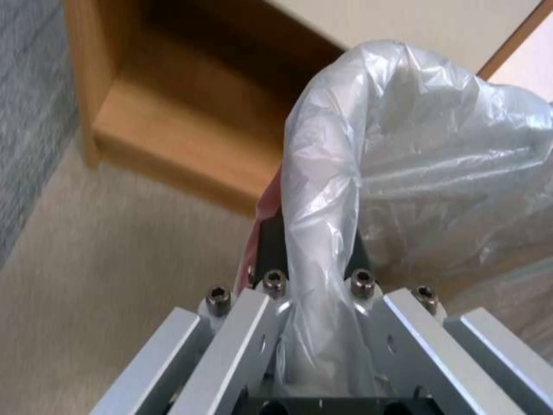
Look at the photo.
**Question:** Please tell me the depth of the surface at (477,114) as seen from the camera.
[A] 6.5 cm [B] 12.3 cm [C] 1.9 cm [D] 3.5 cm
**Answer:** B

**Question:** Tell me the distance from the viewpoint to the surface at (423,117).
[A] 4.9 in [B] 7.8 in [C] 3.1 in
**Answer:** A

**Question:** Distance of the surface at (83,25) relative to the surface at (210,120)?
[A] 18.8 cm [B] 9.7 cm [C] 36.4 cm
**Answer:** A

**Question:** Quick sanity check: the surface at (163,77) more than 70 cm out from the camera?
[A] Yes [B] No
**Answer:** B

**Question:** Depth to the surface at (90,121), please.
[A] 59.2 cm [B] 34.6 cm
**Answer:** B

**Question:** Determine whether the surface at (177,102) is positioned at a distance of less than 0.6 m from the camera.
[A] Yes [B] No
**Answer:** A

